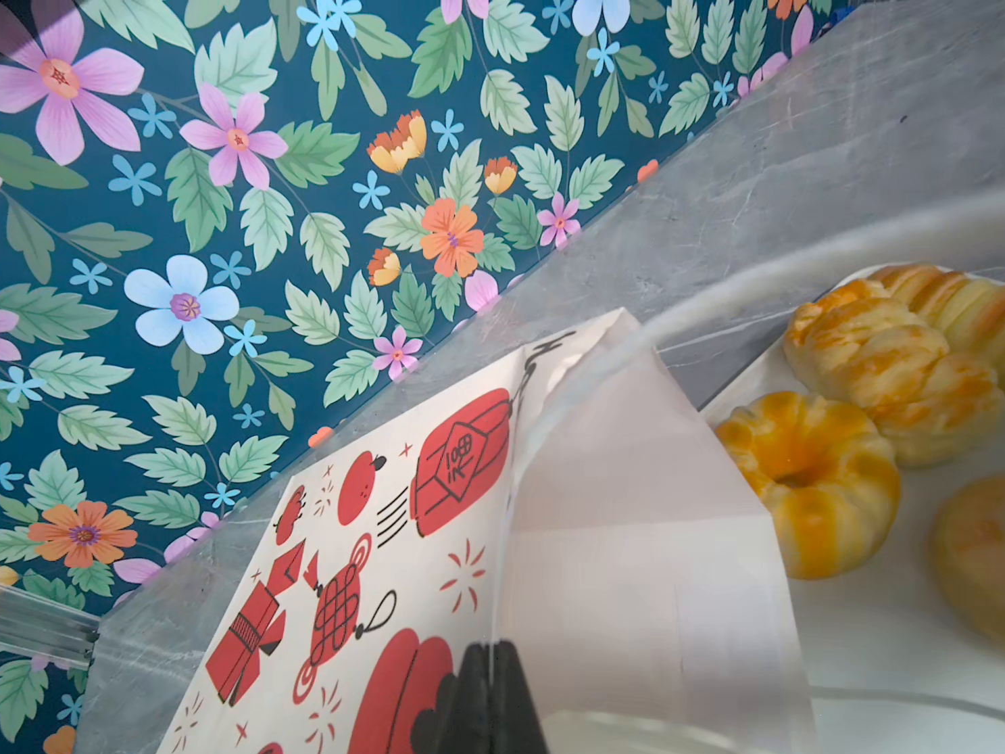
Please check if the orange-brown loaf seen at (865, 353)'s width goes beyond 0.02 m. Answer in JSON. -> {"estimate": true}
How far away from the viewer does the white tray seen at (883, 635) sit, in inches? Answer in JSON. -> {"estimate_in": 8.3}
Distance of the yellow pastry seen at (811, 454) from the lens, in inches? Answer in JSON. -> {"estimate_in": 9.4}
